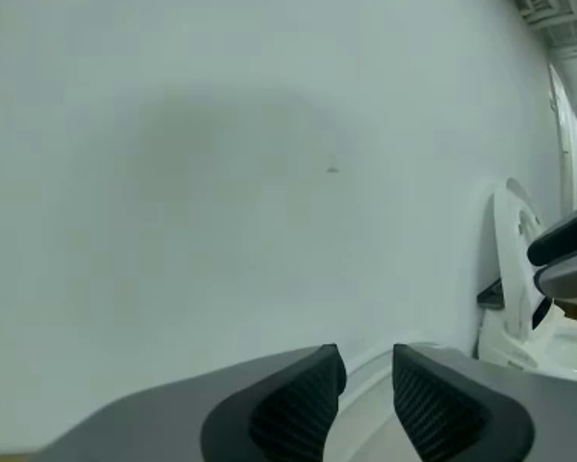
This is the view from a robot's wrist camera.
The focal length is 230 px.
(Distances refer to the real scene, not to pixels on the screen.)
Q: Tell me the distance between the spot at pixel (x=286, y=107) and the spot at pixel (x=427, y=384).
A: 44.4 centimetres.
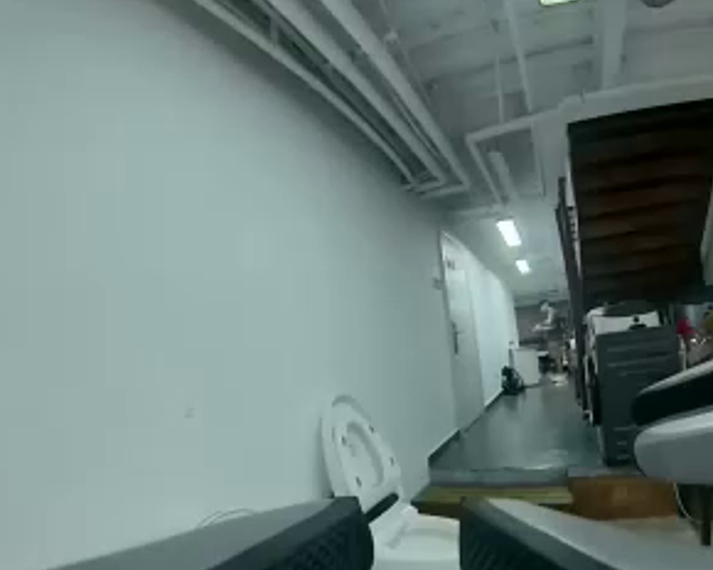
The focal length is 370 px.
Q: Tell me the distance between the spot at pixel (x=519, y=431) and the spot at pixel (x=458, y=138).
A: 282.8 centimetres.
